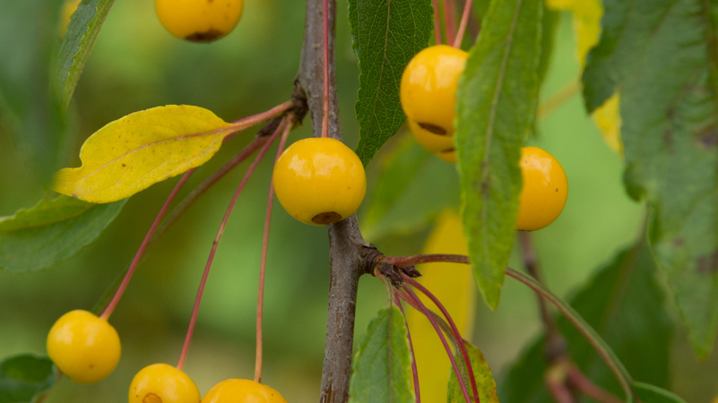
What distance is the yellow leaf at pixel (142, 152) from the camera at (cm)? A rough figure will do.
13
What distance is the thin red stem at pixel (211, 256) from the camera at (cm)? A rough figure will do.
14
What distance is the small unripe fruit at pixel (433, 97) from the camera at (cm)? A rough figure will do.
12
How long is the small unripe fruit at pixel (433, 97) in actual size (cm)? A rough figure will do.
1
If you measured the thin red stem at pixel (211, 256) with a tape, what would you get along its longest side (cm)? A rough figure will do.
3
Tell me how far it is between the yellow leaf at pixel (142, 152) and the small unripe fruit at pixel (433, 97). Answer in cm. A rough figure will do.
3
